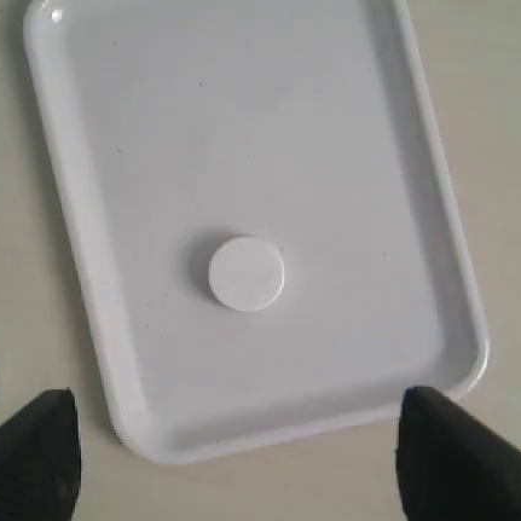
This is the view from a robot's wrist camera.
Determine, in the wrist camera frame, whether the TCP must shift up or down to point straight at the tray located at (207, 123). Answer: up
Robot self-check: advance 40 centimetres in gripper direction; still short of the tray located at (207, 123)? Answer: no
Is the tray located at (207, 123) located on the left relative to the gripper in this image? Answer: yes
